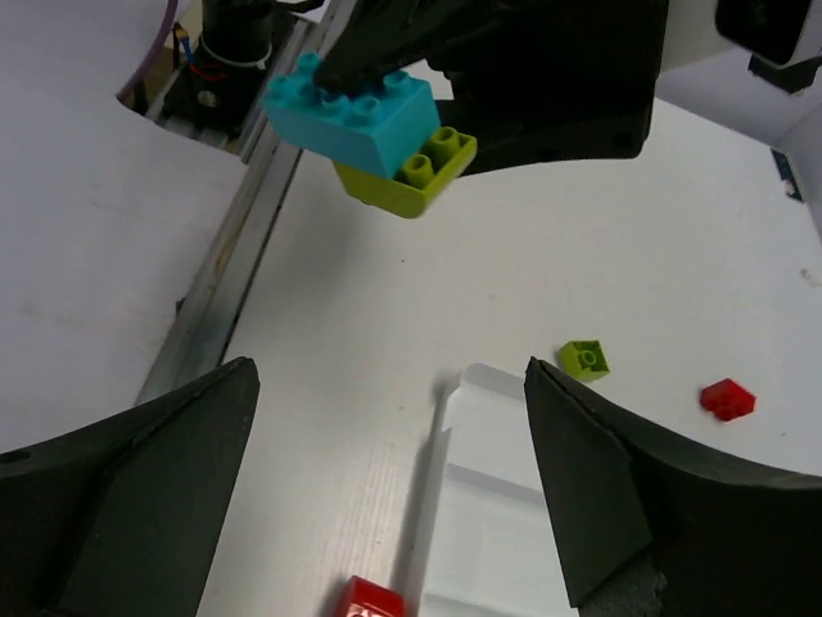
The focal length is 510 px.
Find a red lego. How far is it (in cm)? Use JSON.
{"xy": [726, 399], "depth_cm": 46.4}
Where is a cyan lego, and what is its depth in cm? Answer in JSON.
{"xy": [369, 131], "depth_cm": 16.6}
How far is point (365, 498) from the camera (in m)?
0.342
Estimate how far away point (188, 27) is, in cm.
50.2
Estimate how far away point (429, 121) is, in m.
0.180
